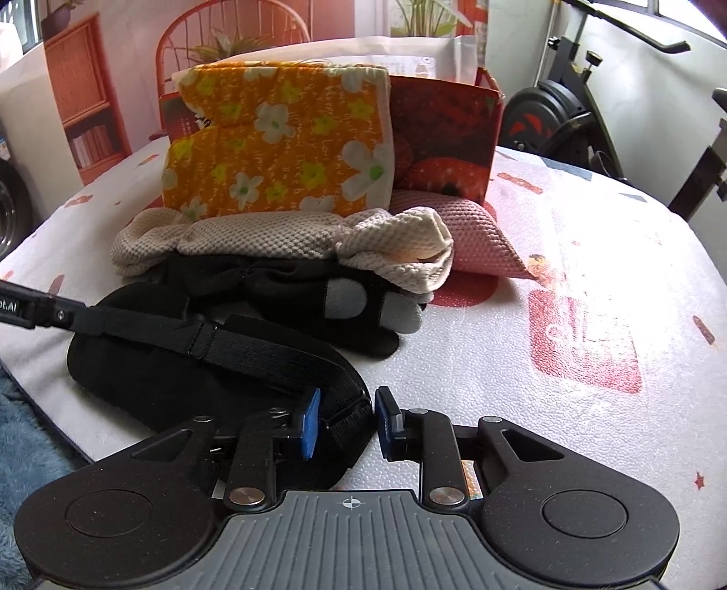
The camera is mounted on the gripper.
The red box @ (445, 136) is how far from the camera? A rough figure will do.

216 mm.

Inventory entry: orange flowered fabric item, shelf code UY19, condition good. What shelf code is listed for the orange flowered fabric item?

The listed shelf code is UY19.

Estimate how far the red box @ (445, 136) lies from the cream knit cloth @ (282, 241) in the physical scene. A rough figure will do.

141 mm.

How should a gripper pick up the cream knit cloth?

Pinch a raised fold and lift gently.

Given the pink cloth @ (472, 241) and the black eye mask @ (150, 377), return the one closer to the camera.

The black eye mask.

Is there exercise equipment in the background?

Yes, an exercise bike.

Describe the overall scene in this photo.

A table with a white, red-patterned cover holds a pile of fabric items, including black, cream, pink and orange flowered pieces, in front of a red box. A black gripper reaches in from the bottom edge, and an exercise bike stands in the background on the right.

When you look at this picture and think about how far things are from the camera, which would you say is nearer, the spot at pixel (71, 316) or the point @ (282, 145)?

The spot at pixel (71, 316).

